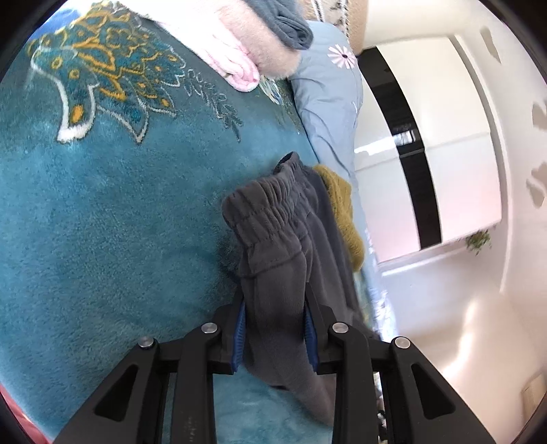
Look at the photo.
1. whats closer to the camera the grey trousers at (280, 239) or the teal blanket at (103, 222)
teal blanket
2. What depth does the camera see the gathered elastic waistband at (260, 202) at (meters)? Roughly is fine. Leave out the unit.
0.11
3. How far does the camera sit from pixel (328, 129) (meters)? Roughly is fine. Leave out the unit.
0.64
